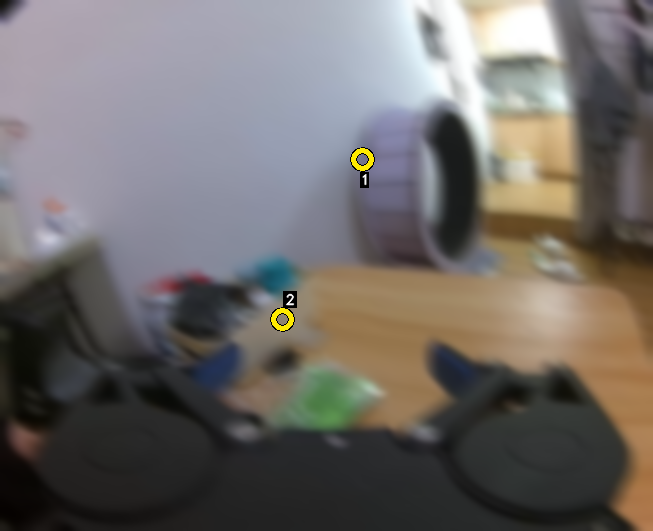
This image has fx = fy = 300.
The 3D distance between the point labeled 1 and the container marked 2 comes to 98 centimeters.
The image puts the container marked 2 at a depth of 37 centimeters.
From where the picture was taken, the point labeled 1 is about 118 centimeters away.
